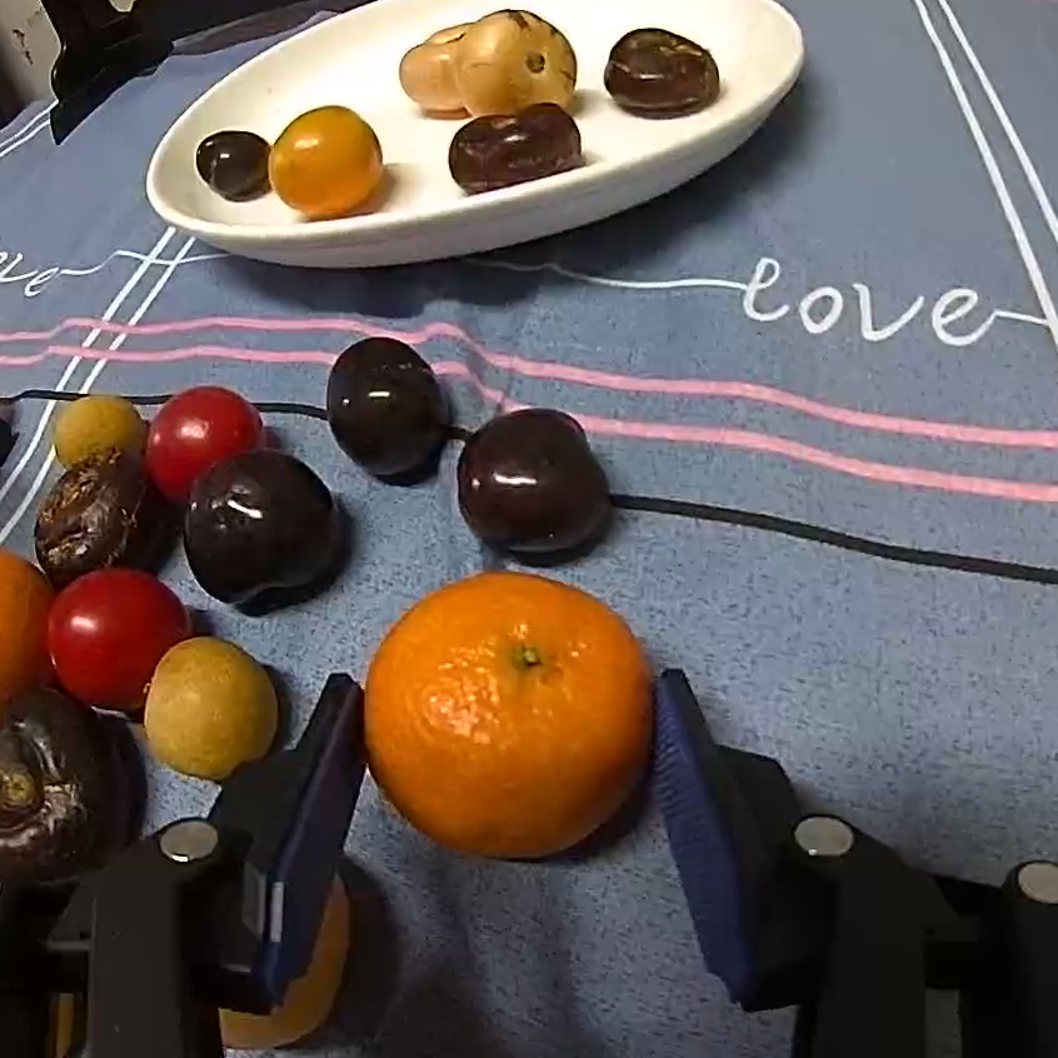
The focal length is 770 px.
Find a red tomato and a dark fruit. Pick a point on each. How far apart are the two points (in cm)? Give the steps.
Red tomato: at (114, 620), depth: about 14.0 cm
Dark fruit: at (384, 400), depth: about 16.5 cm
Difference across the image: about 7.0 cm
Depth difference = 16.5 - 14.0 = 2.5 cm
Straight-line distance = sqrt(difference across the image^2 + depth difference^2) = sqrt(7.0^2 + 2.5^2) = 7.4 cm
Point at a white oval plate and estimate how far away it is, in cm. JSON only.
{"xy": [343, 61], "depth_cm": 33.0}
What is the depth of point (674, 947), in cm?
10.3
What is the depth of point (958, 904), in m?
0.068
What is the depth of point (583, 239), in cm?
21.9
